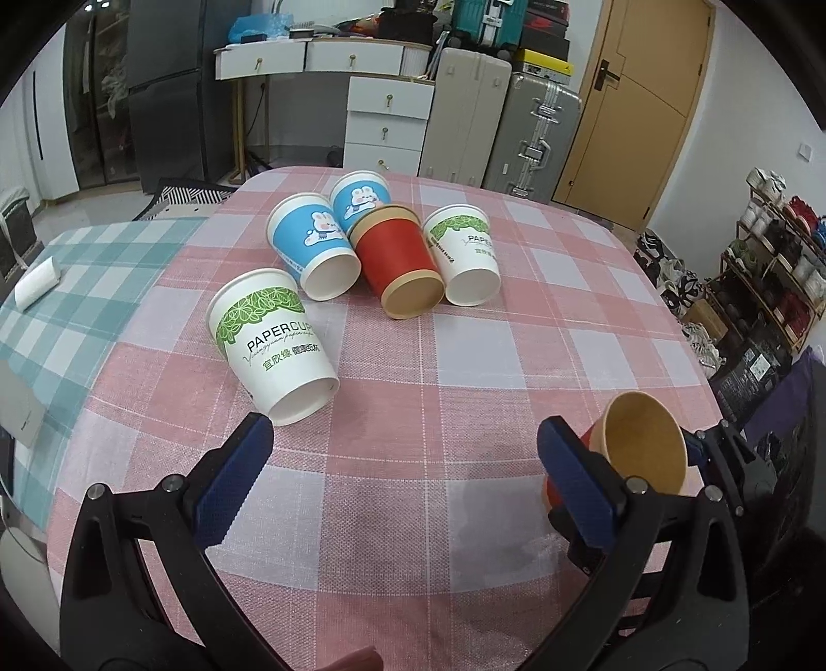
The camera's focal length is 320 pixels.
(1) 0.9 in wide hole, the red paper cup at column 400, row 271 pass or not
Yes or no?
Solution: no
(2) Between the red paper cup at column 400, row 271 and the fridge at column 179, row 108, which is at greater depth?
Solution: the fridge
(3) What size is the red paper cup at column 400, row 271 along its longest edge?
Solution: 4.1 in
